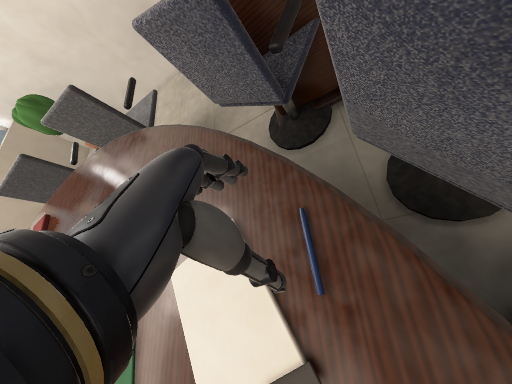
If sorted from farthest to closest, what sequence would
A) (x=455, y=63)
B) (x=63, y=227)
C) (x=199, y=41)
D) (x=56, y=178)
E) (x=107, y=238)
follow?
(x=56, y=178), (x=63, y=227), (x=199, y=41), (x=455, y=63), (x=107, y=238)

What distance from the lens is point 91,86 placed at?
2653 millimetres

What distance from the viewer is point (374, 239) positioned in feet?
1.029

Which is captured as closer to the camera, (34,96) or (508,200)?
(508,200)

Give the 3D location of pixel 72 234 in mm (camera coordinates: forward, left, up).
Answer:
(75, 69, -16)

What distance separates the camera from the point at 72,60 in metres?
2.343

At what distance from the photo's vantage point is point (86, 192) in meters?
1.055

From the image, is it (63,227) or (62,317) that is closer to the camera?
(62,317)

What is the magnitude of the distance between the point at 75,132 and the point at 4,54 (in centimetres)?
210.5

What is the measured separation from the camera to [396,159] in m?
0.955

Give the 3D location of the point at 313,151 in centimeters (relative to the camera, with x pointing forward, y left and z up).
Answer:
(124.1, -35.8, 25.2)

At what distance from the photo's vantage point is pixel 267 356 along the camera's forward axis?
337 mm

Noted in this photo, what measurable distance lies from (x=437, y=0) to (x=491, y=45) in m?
0.071

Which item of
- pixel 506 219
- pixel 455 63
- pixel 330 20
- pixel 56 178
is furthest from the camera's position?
pixel 56 178

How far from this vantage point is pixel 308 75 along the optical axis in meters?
1.106

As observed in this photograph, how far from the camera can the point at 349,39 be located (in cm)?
31.9

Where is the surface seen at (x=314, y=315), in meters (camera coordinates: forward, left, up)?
(0.328, -0.096, -0.203)

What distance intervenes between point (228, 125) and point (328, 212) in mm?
1571

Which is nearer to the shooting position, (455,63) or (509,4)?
(509,4)

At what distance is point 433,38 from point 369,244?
27.7cm

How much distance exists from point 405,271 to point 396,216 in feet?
2.532

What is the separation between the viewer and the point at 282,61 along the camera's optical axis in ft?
2.928

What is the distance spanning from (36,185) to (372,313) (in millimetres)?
2254
